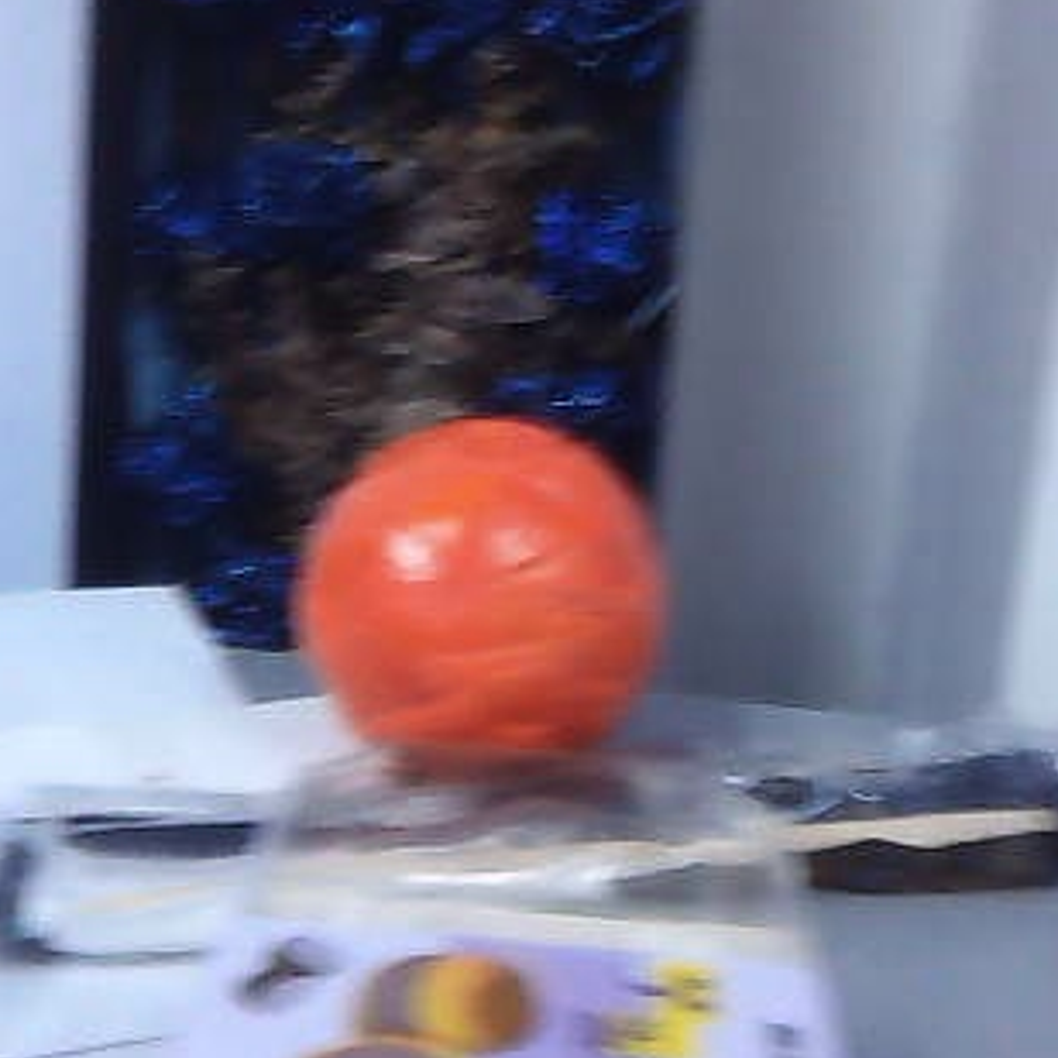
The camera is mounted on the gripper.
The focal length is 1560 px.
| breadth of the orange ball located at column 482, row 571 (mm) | 76 |
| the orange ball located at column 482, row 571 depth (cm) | 30 |
